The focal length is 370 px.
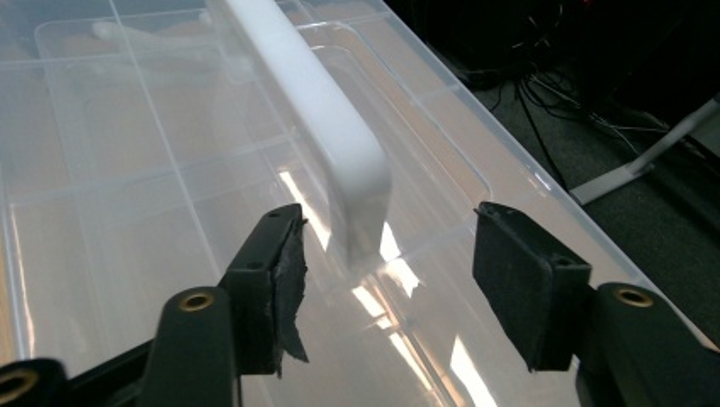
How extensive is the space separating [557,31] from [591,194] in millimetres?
783

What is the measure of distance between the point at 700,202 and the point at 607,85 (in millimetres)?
586

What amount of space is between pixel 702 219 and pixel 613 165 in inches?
14.14

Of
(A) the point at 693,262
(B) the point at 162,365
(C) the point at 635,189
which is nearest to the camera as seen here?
(B) the point at 162,365

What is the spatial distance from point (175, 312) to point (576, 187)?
1.559m

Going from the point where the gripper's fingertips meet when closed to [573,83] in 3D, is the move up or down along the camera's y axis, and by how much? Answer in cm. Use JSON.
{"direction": "up", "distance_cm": 57.3}

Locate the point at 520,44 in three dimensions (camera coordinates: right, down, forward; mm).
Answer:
(671, -662, 1530)

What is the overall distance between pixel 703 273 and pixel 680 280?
11.5cm

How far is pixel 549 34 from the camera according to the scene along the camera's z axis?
1609mm

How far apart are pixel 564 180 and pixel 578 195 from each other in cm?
8.9

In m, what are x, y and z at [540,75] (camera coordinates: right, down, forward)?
(0.858, -0.606, 1.736)

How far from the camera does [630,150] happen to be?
1543mm

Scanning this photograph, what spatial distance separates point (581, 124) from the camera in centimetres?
159.8

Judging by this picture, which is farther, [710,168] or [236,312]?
[710,168]

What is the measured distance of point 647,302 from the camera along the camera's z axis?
0.066 m

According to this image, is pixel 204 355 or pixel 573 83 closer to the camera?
pixel 204 355

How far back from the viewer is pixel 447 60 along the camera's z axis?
166.7 centimetres

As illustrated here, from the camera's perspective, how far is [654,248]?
1272mm

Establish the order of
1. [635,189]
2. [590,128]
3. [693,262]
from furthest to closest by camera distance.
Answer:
[590,128] > [635,189] > [693,262]

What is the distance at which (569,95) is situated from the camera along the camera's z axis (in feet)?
5.498

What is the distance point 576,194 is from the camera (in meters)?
1.320

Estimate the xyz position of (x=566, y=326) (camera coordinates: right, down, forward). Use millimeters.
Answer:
(41, 25, 73)

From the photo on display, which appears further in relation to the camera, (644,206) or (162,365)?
(644,206)

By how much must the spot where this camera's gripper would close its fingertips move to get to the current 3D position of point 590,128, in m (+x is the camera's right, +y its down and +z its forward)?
(0.992, -0.335, 1.480)

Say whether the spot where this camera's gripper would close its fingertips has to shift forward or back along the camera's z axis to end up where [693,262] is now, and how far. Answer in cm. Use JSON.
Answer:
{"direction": "forward", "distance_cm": 115.5}

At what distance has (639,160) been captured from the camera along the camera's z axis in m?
1.401

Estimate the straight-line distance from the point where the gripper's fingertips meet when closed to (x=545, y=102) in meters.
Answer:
1.791
